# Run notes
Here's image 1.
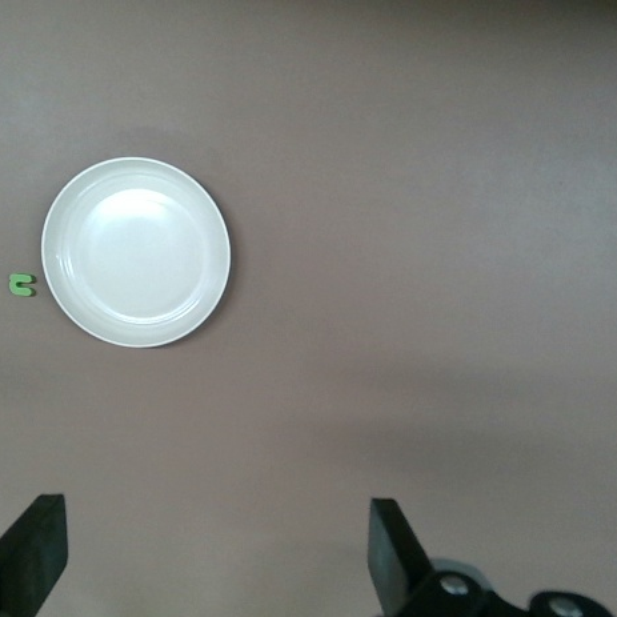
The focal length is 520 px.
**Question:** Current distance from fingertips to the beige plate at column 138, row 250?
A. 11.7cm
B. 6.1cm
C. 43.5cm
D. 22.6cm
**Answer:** C.

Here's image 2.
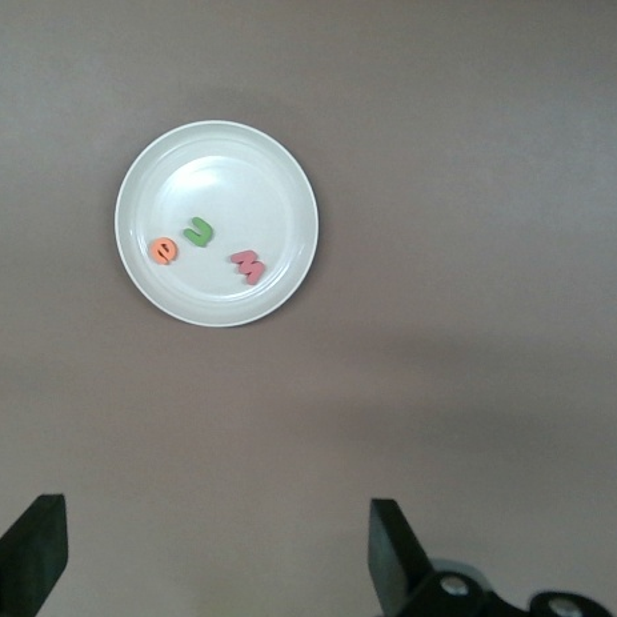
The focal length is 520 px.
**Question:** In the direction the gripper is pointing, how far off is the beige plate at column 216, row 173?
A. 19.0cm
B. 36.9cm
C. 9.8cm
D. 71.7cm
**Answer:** B.

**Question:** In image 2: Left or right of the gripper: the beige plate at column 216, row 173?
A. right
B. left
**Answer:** B.

